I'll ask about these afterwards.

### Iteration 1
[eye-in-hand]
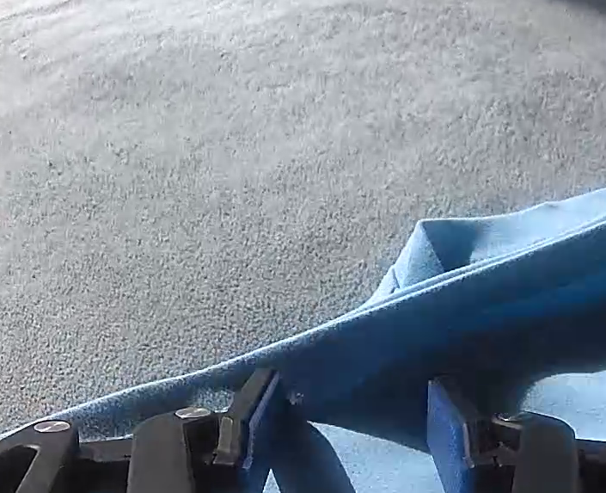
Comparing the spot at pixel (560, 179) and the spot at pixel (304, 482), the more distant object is the spot at pixel (560, 179).
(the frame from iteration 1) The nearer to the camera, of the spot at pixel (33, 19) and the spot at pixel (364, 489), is the spot at pixel (364, 489).
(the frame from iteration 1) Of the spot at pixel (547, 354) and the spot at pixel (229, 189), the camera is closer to the spot at pixel (547, 354).

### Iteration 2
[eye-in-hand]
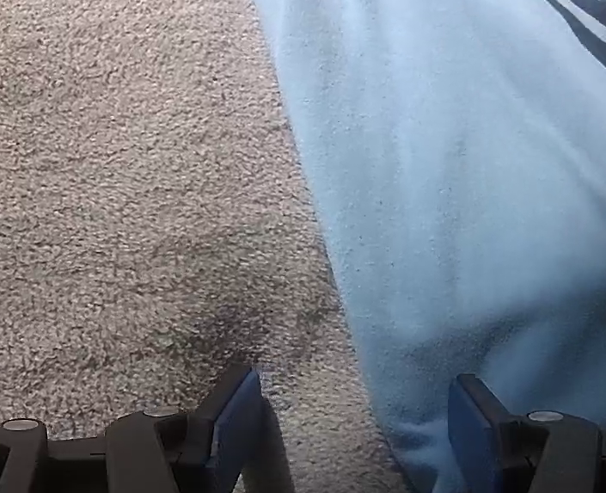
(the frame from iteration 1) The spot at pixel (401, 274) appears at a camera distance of 18.4 centimeters.
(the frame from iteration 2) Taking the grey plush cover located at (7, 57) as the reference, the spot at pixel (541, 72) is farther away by 5.8 centimeters.
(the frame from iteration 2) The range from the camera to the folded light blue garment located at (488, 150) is 19.7 centimeters.
